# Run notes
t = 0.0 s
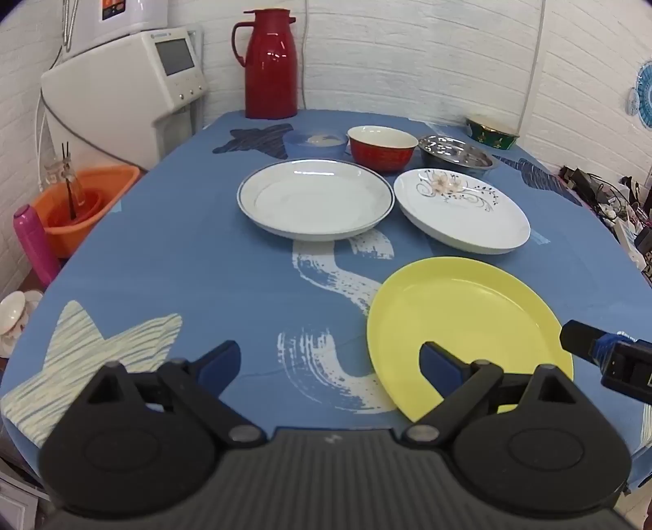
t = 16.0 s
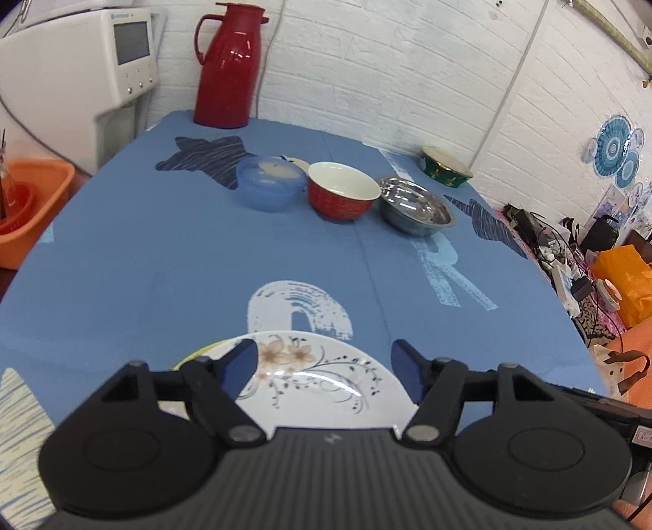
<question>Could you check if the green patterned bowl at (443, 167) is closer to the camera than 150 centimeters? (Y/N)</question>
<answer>Y</answer>
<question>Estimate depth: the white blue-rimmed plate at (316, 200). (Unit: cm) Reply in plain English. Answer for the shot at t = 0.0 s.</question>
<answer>The white blue-rimmed plate at (316, 200) sits 35.5 centimeters from the camera.</answer>
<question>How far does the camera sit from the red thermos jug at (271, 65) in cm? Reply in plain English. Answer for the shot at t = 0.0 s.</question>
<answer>In camera coordinates, the red thermos jug at (271, 65) has a depth of 58.8 centimeters.</answer>
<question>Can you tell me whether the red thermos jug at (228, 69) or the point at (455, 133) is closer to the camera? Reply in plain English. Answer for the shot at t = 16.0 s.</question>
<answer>Comparing how far the red thermos jug at (228, 69) and the point at (455, 133) are from the camera, the nearer is the red thermos jug at (228, 69).</answer>
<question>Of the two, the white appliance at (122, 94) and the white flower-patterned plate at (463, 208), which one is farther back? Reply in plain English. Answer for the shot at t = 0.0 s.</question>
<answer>In terms of distance to the camera, between the white appliance at (122, 94) and the white flower-patterned plate at (463, 208) the larger belongs to the white appliance.</answer>
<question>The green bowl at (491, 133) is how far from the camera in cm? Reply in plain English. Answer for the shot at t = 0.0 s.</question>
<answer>Measured from the camera, the green bowl at (491, 133) is 64.1 centimeters away.</answer>
